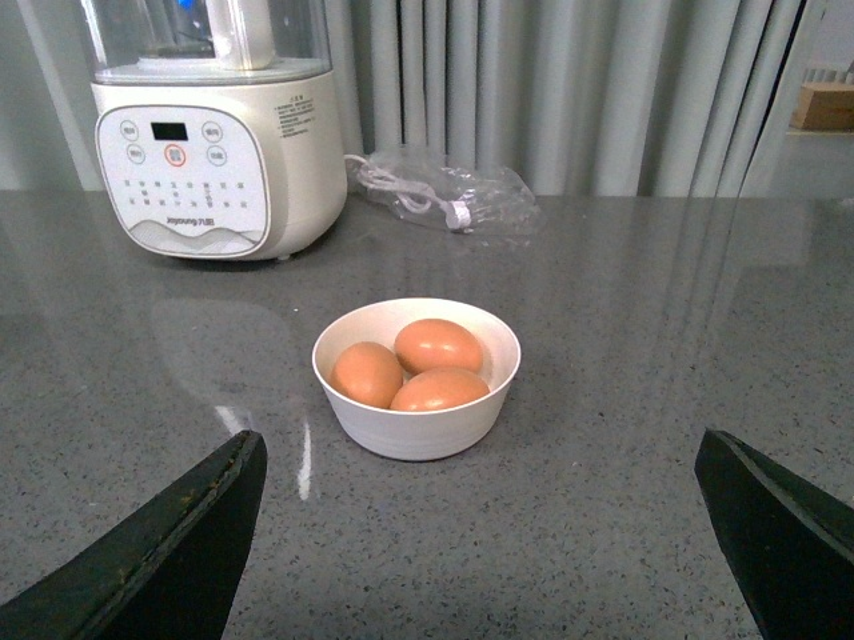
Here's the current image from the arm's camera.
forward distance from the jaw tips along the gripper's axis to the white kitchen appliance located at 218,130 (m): 0.38
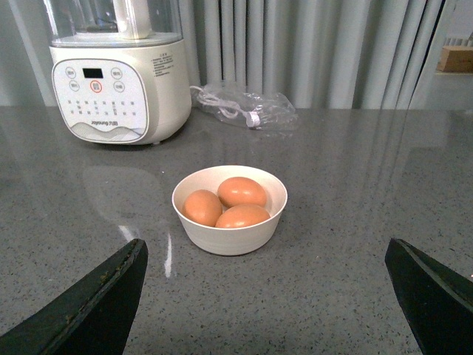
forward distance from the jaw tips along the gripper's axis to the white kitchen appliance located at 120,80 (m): 0.37
